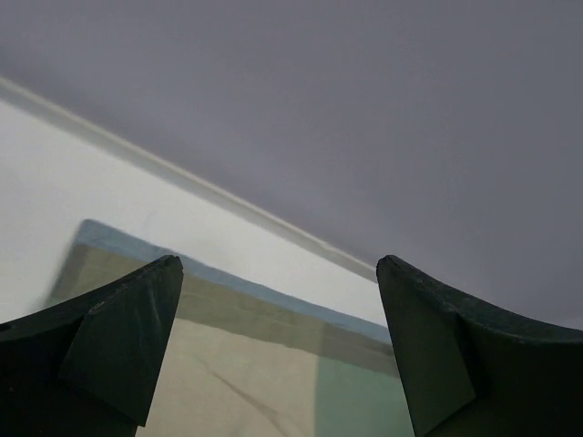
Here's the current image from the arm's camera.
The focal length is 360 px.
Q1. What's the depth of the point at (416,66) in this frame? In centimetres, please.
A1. 34.0 cm

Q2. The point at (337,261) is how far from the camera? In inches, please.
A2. 24.1 in

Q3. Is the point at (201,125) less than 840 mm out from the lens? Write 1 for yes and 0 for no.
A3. 1

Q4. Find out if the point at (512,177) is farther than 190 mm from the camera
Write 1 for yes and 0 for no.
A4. 1

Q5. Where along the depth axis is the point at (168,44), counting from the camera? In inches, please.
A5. 13.7 in

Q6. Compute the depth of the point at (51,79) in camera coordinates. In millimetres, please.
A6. 395 mm

